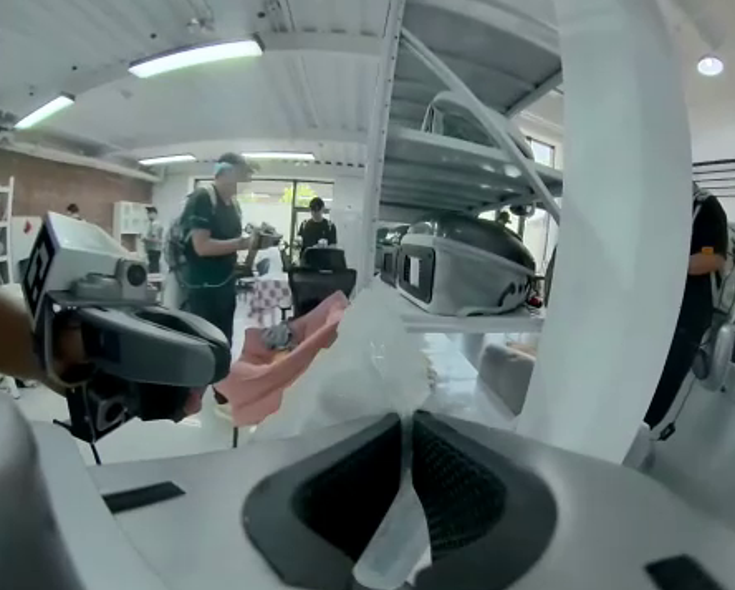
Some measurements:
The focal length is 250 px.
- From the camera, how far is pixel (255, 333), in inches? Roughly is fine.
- About 52 in
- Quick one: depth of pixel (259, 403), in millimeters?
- About 930 mm
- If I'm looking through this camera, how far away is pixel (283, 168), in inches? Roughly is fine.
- About 135 in
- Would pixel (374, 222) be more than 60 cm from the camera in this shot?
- No
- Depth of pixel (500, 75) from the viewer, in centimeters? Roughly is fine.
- About 59 cm
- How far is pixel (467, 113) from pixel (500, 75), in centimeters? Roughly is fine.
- About 34 cm
